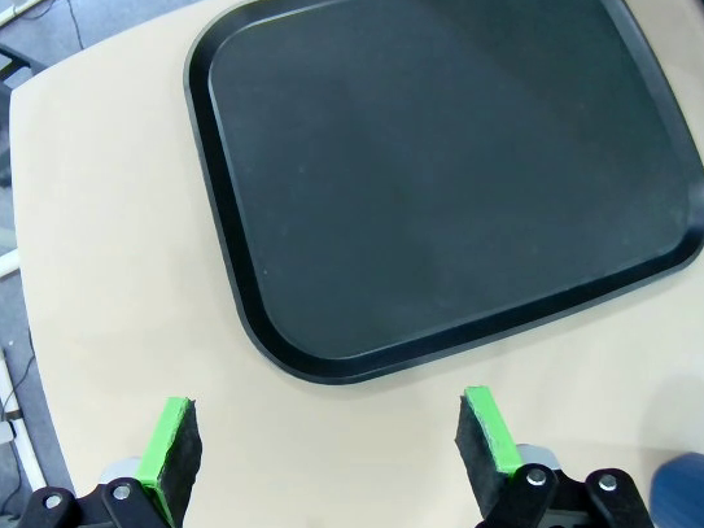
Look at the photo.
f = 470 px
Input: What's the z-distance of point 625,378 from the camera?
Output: Around 27.5 centimetres
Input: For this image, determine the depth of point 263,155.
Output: Around 28.9 centimetres
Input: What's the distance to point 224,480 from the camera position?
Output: Around 27.0 centimetres
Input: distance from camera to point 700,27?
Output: Around 30.6 centimetres
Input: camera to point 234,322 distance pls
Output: Around 28.2 centimetres
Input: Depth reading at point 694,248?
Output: Around 27.0 centimetres
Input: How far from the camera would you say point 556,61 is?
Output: Around 29.6 centimetres
